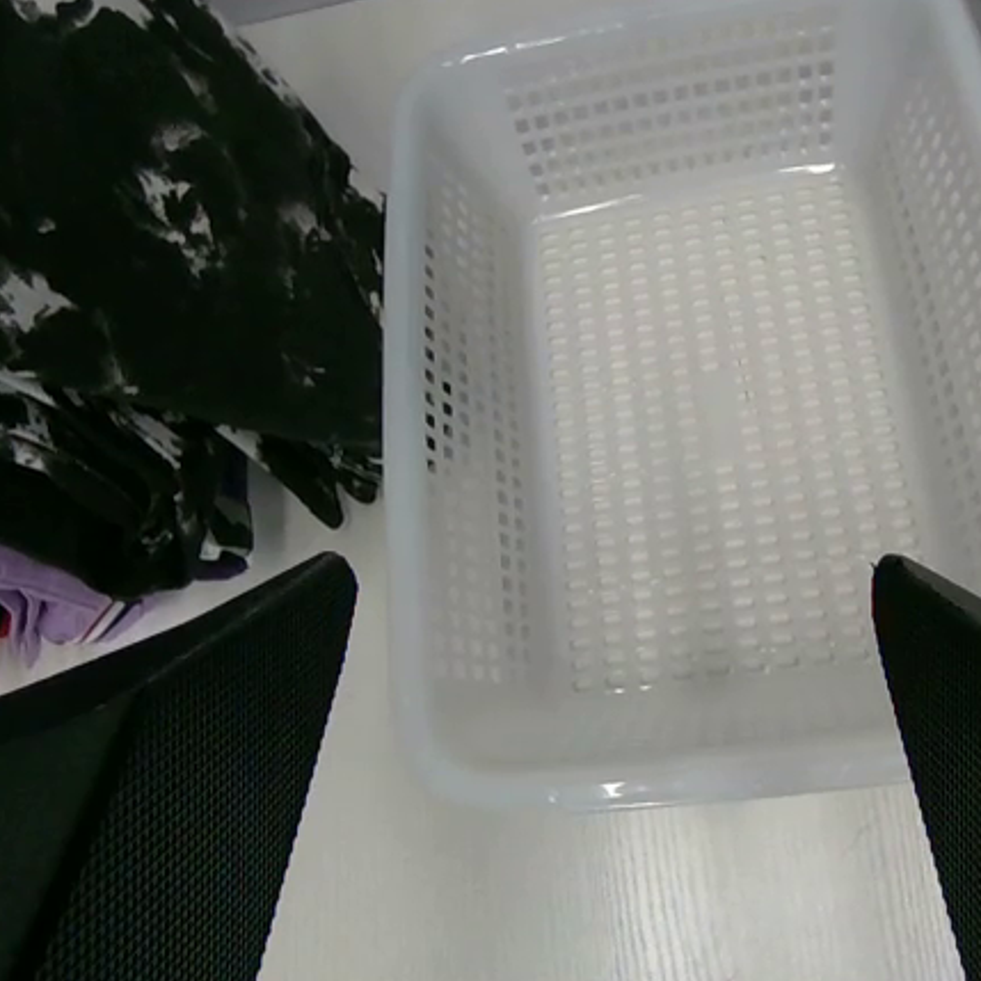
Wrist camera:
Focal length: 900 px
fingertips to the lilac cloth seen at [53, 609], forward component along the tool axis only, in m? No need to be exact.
About 0.12 meters.

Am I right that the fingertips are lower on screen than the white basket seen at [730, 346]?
Yes.

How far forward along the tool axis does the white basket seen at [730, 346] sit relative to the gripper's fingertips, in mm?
About 265 millimeters.

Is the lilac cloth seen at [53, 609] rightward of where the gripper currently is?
No.

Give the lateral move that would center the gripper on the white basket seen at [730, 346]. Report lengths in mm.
Right by 59 millimeters.

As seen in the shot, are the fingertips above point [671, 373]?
No.

